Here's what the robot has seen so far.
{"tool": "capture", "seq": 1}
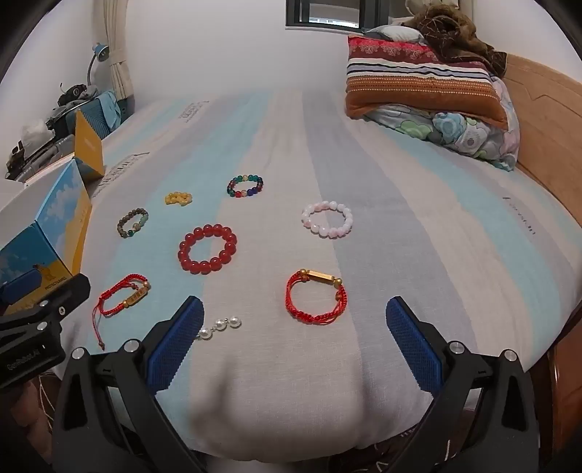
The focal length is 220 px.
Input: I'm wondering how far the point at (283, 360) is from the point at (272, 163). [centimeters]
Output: 36.9 centimetres
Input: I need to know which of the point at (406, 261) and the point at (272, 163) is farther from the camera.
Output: the point at (272, 163)
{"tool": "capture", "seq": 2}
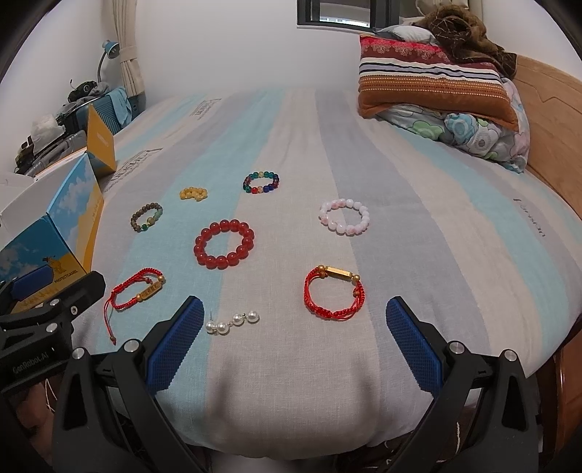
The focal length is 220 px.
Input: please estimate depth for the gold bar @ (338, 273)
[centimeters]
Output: 22.6 centimetres
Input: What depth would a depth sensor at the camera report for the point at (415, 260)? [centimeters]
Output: 24.6 centimetres
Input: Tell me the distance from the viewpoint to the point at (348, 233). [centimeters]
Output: 27.4 centimetres
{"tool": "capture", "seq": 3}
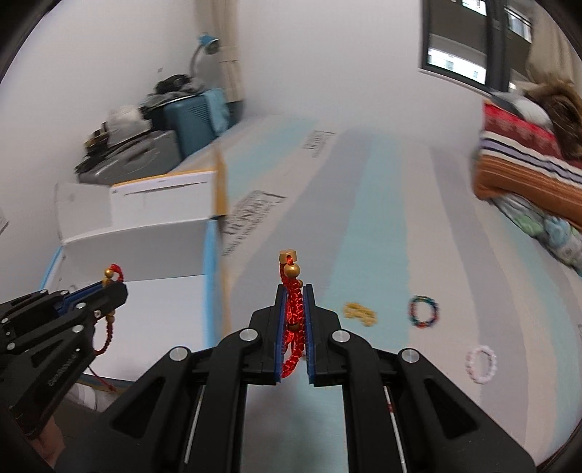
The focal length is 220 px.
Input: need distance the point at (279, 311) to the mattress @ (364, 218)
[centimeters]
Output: 47.9 centimetres
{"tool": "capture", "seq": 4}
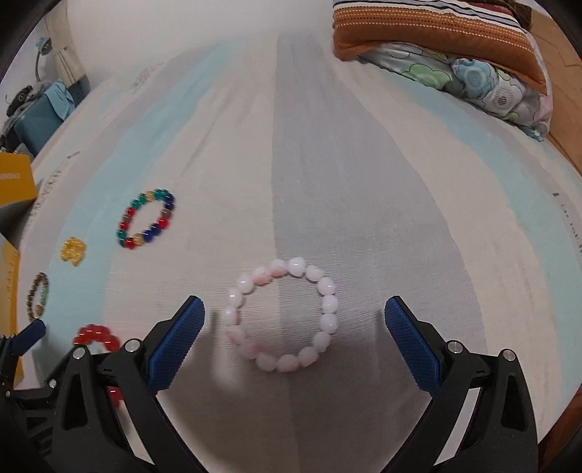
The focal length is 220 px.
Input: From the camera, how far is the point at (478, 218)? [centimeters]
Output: 17.2 centimetres
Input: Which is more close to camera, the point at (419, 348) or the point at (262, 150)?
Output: the point at (419, 348)
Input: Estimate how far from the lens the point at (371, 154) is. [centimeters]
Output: 22.1 centimetres
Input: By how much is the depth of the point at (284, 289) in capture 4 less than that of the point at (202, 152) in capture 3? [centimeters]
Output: 71.7 centimetres
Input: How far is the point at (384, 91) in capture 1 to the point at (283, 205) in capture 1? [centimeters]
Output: 69.3 centimetres
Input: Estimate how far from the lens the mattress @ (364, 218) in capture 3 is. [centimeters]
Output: 53.3 centimetres
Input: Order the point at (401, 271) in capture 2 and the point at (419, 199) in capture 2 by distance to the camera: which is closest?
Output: the point at (401, 271) in capture 2
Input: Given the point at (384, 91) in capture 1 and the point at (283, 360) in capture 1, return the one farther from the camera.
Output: the point at (384, 91) in capture 1
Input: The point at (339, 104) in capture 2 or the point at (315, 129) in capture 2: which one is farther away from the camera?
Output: the point at (339, 104) in capture 2
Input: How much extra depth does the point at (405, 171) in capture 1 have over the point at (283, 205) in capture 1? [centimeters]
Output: 12.0 centimetres
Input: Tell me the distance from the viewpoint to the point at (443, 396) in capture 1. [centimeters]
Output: 4.2 centimetres
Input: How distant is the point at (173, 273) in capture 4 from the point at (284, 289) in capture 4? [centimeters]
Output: 8.4 centimetres
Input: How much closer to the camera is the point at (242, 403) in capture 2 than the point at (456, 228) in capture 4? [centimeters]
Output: 2.8 centimetres
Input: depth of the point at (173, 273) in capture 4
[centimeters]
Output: 14.7 centimetres
